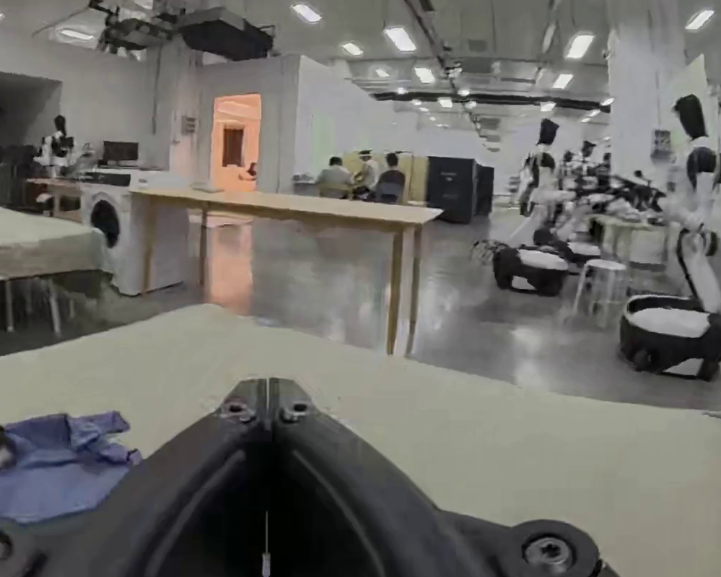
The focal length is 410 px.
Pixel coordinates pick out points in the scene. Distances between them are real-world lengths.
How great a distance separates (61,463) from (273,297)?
8.781ft

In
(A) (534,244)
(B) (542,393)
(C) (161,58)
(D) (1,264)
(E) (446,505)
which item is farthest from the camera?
(C) (161,58)

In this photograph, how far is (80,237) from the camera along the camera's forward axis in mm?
1580

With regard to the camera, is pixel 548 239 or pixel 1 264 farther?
pixel 548 239

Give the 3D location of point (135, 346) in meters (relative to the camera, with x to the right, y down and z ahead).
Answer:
(-0.547, 0.165, 0.911)

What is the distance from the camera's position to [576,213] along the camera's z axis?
14.250 feet

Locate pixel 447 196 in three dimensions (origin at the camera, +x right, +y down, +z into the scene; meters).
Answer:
(1.766, -1.775, 7.983)

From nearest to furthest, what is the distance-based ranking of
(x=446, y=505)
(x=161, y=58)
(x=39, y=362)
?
(x=446, y=505) < (x=39, y=362) < (x=161, y=58)

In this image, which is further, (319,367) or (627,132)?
(627,132)

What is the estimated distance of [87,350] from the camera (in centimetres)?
83.5

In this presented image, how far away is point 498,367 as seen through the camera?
2204 millimetres

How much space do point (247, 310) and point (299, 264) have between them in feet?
5.306

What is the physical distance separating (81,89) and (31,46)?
1.266 metres

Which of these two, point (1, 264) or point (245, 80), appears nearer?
point (1, 264)

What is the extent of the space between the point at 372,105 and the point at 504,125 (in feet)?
9.664

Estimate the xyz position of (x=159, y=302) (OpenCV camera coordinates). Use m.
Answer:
(-1.304, 0.124, 2.465)

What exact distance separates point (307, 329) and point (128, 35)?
23.008 ft

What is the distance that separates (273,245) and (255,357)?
433.4 cm

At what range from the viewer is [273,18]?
726.9 centimetres

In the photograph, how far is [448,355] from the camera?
2.340 meters

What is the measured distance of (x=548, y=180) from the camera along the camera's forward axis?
3.306m

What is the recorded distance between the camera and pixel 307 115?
22.693 feet

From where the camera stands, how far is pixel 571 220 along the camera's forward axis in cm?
438.4
